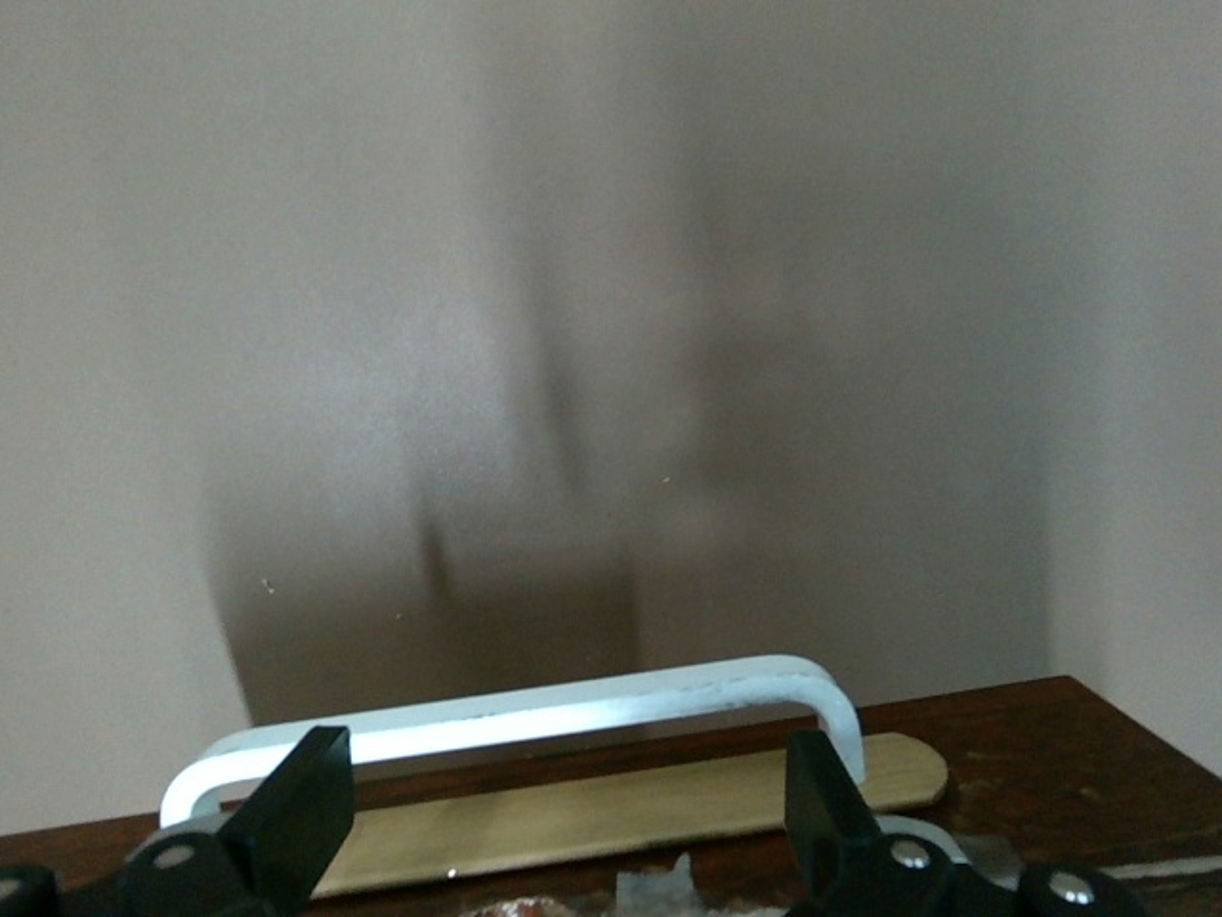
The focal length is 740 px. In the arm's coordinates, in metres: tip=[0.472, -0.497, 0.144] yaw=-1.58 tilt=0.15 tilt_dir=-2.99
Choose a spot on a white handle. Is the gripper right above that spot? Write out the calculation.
White handle: pixel (596, 705)
Spot straight below the gripper: (571, 730)
Error right in the picture: about 0.006 m
Error up in the picture: about 0.006 m
Picture right, in the arm's axes = (cos(yaw), sin(yaw)) = (cos(-1.58), sin(-1.58)) = (-0.009, -1.000)
Picture up, in the arm's axes = (-sin(yaw), cos(yaw)) = (1.000, -0.009)
Move = error right * picture right + error up * picture up = 0.006 * (-0.009, -1.000) + 0.006 * (1.000, -0.009) = (0.006, -0.006) m
New position = tip + move = (0.472, -0.497) + (0.006, -0.006) = (0.478, -0.503) m
Distance to move = sqrt(0.006^2 + (-0.006)^2) = 0.008 m
Lined up (within 0.02 m)? 0.008 < 0.02, so yes
